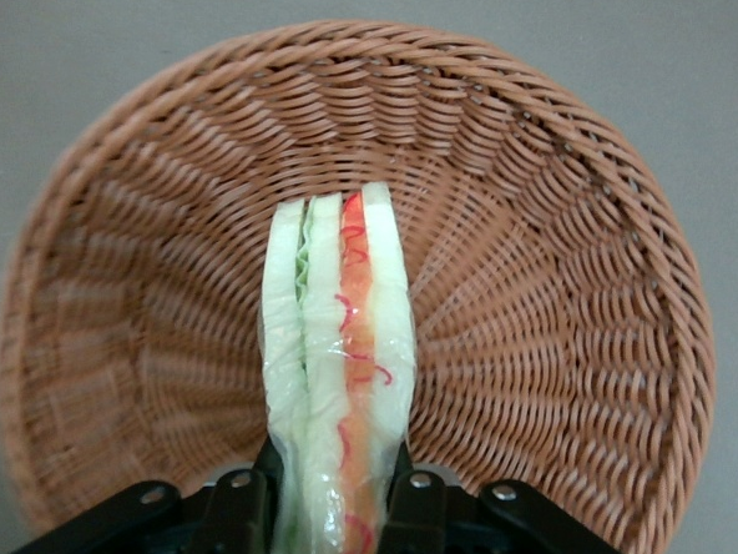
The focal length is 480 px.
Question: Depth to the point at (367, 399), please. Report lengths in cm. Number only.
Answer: 13.9

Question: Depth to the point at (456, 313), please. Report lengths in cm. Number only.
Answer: 23.0

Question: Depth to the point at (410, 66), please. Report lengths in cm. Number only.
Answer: 18.7

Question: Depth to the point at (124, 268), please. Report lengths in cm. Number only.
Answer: 22.4

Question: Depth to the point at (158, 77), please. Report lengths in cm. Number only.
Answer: 18.6

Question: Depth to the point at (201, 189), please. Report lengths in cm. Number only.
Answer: 22.5

